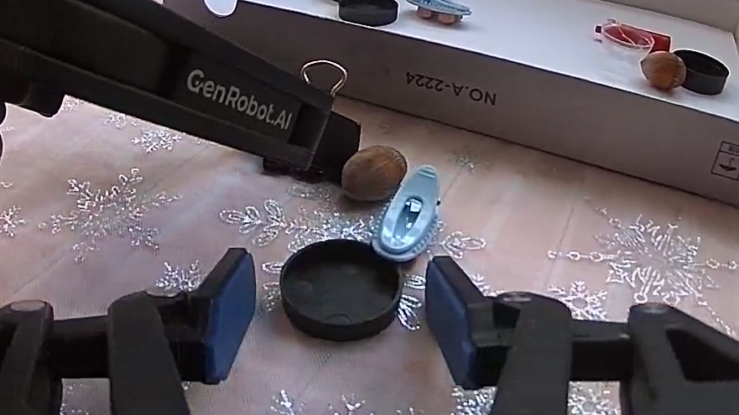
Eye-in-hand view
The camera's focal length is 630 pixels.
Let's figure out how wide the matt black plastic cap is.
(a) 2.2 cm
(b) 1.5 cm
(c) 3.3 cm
(c) 3.3 cm

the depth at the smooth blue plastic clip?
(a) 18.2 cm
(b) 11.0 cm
(a) 18.2 cm

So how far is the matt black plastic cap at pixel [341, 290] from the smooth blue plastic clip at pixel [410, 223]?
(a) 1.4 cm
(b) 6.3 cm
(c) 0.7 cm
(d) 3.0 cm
(d) 3.0 cm

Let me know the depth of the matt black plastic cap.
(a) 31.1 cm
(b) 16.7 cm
(b) 16.7 cm

